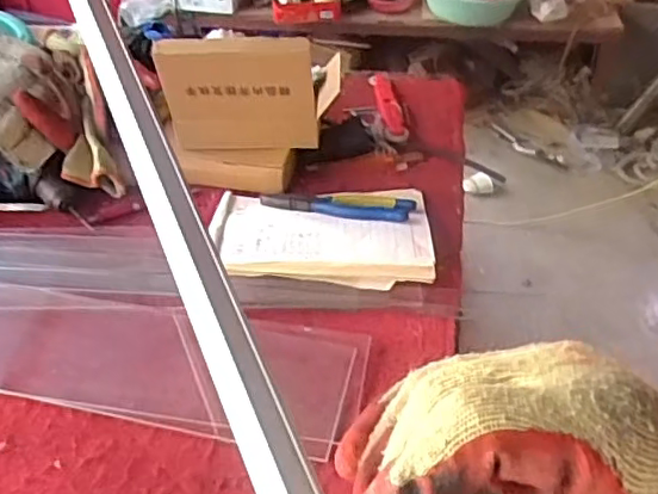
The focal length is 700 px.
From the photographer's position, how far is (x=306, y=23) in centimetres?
235.6

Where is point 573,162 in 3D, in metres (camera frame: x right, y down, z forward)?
(0.832, -0.285, 2.365)

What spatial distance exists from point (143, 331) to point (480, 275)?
1.393 m

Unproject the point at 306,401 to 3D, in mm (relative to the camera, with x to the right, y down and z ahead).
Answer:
(-21, 147, 665)

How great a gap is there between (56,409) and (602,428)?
0.591m

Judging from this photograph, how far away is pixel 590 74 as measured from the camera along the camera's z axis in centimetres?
262.1

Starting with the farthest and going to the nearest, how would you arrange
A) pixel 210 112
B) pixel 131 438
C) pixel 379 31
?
1. pixel 379 31
2. pixel 210 112
3. pixel 131 438

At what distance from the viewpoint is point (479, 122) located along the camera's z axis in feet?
8.621

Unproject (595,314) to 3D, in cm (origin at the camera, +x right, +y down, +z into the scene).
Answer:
(73.2, 18.5, 191.5)

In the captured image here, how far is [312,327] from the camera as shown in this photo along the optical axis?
73.3 cm

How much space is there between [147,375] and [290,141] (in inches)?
14.31

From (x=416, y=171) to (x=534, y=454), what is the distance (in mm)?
751

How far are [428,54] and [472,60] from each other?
0.833 feet

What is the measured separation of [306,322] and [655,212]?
1803 millimetres

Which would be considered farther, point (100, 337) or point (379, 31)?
point (379, 31)

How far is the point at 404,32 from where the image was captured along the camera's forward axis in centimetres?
242.7

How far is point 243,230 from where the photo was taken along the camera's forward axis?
0.824 meters

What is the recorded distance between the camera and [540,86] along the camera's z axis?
261.8 cm

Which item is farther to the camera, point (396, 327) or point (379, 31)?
point (379, 31)

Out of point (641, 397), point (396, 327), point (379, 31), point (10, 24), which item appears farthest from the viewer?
point (379, 31)

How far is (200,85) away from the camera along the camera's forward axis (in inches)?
33.26

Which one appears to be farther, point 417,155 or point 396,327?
point 417,155

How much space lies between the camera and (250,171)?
3.026ft
